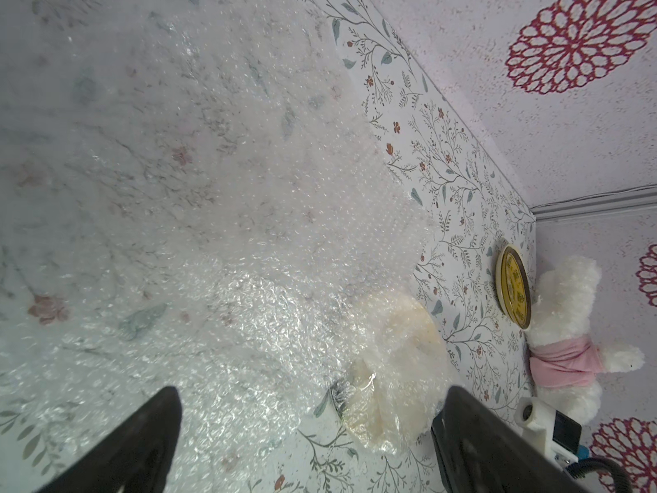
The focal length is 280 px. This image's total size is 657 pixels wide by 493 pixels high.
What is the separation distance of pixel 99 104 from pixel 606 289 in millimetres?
967

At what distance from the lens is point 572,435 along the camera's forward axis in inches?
11.66

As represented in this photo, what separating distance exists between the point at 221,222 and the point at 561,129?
678mm

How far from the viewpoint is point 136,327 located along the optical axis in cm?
17.7

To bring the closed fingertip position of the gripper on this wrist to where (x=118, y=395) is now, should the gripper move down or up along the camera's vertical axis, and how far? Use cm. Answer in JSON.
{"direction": "down", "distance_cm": 3.9}

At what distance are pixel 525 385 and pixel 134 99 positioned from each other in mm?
776

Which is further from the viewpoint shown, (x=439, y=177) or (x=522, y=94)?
(x=522, y=94)

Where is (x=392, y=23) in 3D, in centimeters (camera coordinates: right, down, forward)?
(9.3, -30.5, 40.5)

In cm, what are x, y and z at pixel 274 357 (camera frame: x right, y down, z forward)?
(-4.8, 9.1, 23.9)

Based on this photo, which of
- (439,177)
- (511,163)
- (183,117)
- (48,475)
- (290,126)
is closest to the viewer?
(48,475)

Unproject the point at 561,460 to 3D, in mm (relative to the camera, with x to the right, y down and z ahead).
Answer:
(237, 205, 295)

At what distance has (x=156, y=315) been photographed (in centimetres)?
18.5

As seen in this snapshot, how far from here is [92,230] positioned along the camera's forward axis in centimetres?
16.6

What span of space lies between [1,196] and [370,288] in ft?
0.979

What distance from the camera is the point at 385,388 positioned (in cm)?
30.2

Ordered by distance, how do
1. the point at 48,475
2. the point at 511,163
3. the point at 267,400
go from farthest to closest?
the point at 511,163, the point at 267,400, the point at 48,475

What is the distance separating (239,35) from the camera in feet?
0.802

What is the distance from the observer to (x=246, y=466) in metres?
0.216

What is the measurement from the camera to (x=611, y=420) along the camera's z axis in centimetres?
61.4

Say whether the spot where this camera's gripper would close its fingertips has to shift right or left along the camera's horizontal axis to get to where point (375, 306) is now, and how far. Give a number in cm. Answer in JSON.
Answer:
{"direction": "right", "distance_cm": 5.8}

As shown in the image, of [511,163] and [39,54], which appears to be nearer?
[39,54]

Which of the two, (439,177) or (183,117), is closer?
(183,117)

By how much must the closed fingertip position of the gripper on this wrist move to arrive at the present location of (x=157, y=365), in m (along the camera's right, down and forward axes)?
(-0.112, 0.026, 0.088)

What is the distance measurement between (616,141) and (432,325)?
559 millimetres

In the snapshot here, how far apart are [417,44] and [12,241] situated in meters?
0.527

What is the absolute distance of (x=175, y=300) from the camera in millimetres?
193

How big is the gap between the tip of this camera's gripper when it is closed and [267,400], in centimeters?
16.1
